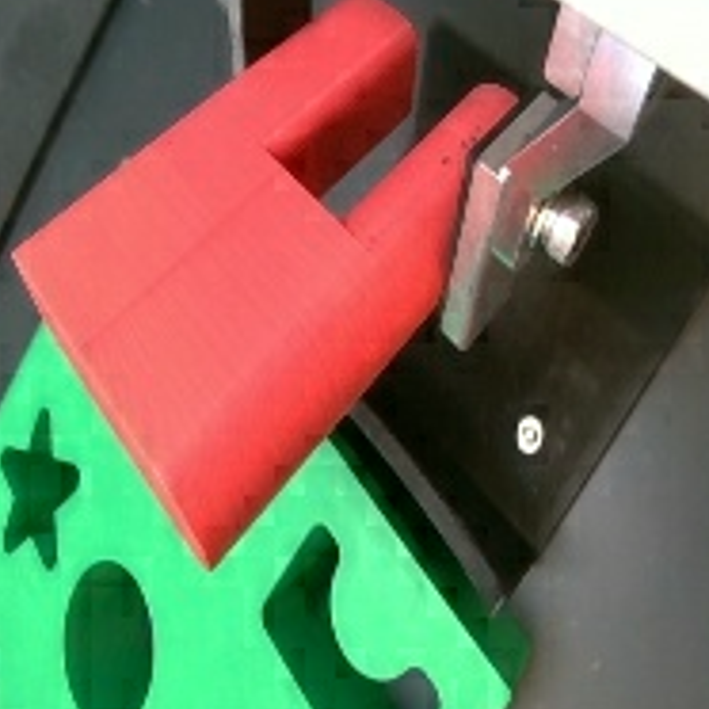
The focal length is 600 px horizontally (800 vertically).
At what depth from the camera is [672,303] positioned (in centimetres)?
20.4

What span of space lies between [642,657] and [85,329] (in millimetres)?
203

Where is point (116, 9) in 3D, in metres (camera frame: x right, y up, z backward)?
(-0.146, 0.159, -0.351)

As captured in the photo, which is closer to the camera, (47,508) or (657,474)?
(657,474)

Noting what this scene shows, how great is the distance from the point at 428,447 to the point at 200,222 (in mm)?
126

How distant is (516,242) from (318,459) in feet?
0.381

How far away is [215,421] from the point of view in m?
0.109

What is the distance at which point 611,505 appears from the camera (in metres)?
0.225

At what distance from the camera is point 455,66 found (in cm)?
22.8

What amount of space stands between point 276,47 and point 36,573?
0.717 ft

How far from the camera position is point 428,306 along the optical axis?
5.49 inches

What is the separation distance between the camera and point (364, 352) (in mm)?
128

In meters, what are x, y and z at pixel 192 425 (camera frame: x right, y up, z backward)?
(-0.029, -0.009, -0.107)

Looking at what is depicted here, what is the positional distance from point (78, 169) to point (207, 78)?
100mm

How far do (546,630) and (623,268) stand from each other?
0.104 m

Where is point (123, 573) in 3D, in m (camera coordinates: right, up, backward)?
(-0.110, -0.079, -0.283)

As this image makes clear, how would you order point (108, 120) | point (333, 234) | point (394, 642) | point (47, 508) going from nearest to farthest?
point (333, 234)
point (394, 642)
point (47, 508)
point (108, 120)

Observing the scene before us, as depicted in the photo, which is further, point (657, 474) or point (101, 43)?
point (101, 43)

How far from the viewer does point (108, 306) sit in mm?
116

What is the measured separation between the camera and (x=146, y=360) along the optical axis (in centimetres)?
11.2

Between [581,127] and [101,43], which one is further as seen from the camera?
[101,43]

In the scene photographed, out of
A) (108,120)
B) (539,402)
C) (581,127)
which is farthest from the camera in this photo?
(108,120)

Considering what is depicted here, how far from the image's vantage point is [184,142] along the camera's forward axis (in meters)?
0.139
